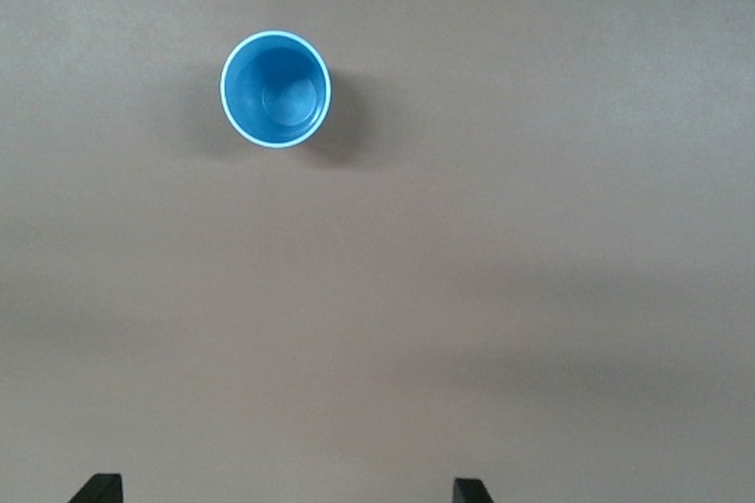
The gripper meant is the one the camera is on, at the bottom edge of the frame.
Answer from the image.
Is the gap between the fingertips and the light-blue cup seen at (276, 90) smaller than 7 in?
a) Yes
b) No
b
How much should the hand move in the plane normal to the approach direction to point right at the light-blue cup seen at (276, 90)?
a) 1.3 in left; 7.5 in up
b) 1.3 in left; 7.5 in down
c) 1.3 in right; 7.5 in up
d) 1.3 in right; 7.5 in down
a
